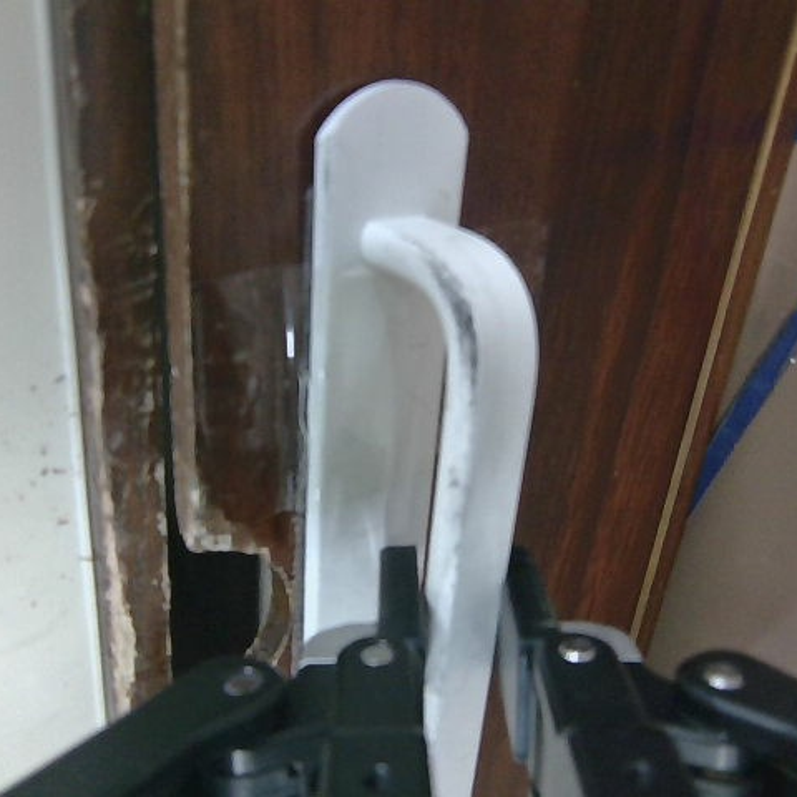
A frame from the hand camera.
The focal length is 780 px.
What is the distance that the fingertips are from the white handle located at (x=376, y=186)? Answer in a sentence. From the end effector fingertips to the white handle it is 8.1 cm.
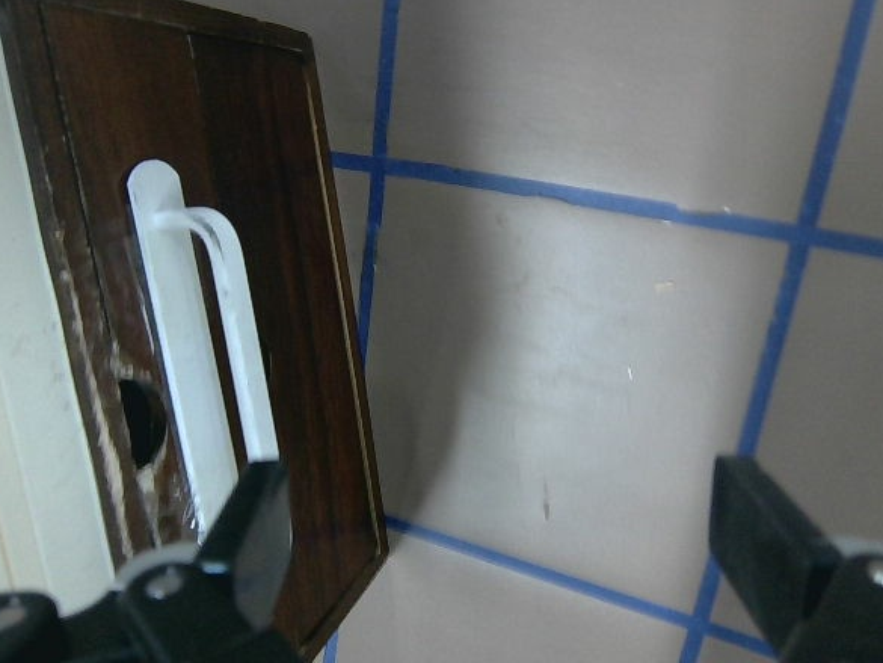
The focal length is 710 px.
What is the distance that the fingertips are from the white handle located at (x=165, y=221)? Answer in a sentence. From the end effector fingertips to the white handle it is 19.1 cm.
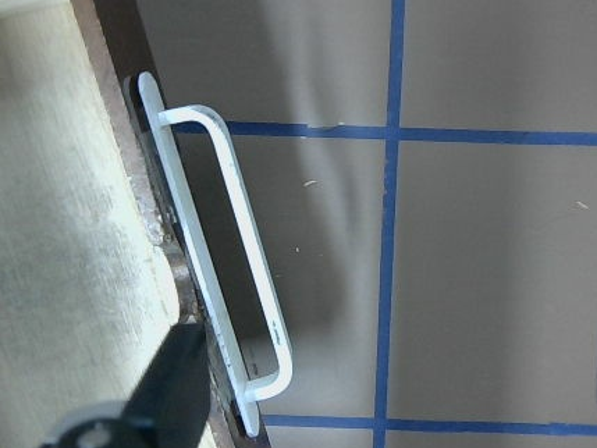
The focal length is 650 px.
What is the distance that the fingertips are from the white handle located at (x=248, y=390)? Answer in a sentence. From the end effector fingertips to the white handle it is 23.9 cm.
